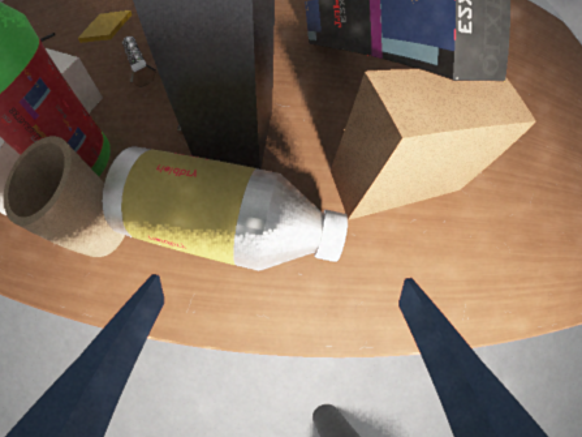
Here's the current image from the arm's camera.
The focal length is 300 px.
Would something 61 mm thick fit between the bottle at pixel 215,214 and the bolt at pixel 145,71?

Yes.

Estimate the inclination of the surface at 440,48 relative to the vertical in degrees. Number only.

0

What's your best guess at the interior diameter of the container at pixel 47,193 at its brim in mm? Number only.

48

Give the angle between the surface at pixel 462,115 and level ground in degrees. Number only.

0

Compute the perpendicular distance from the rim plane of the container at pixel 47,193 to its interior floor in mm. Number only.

81

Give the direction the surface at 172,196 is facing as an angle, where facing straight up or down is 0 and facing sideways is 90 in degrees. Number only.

15

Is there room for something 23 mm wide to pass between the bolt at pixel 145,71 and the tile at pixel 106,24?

Yes.

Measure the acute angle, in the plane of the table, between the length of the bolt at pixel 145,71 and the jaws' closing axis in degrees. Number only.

58

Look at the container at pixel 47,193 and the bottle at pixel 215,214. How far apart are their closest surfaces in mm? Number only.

6

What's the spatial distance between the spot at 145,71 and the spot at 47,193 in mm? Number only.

152

